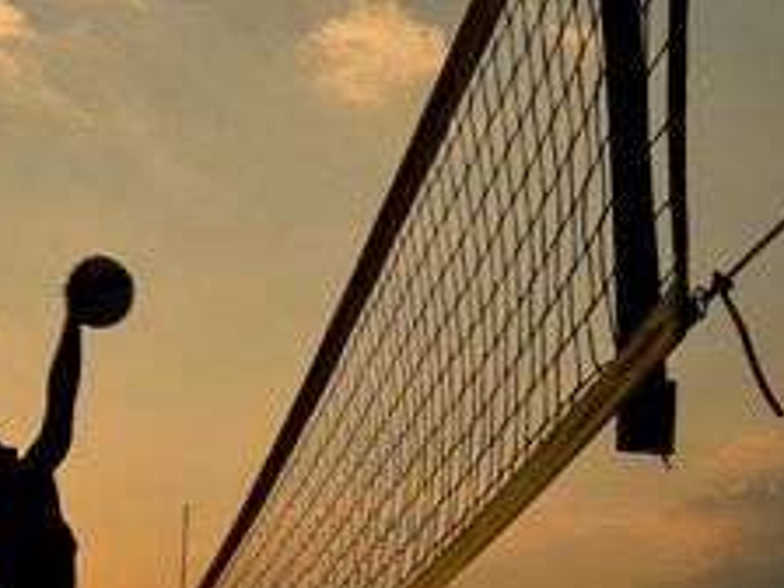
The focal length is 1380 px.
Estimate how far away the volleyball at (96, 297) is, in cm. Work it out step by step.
Opposite edges: (100, 254), (100, 329)
Real size ~ 23.0 cm
Apparent size = 329 - 254 = 75 px
Distance from the camera = focal length * real size / apparent size = 1380 * 23.0 / 75 = 423.2 cm
